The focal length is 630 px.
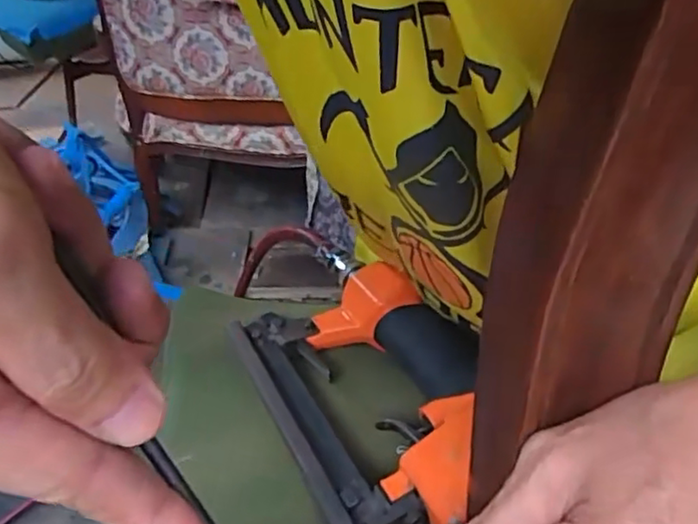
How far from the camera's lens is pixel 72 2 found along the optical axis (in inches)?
89.84

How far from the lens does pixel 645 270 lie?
0.642 feet

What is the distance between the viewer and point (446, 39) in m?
0.240

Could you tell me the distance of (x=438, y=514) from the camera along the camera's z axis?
0.293 meters

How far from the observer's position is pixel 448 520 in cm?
29.0

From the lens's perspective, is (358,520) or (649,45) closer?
(649,45)

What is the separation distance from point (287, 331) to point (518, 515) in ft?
0.820

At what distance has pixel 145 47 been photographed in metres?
1.481

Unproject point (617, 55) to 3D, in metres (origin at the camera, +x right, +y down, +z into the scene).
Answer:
(0.065, -0.050, 0.159)

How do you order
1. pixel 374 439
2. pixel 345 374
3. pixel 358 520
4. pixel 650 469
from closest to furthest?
pixel 650 469, pixel 358 520, pixel 374 439, pixel 345 374

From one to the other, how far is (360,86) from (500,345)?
11.1 cm

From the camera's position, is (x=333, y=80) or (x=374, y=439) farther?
(x=374, y=439)

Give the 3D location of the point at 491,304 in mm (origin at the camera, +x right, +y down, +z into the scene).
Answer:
(51, 15, 232)

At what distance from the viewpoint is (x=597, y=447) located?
0.631 ft

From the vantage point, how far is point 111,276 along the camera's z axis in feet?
0.553

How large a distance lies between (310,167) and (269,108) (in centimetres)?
20.0

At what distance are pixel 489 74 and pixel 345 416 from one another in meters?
0.222

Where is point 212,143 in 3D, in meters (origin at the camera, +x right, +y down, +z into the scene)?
(-0.363, -0.314, 1.649)

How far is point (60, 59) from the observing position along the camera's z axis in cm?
220.8

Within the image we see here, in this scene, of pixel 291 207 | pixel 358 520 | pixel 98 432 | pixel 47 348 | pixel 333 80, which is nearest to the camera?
pixel 47 348

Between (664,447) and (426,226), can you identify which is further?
(426,226)

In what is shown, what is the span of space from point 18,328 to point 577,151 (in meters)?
0.147
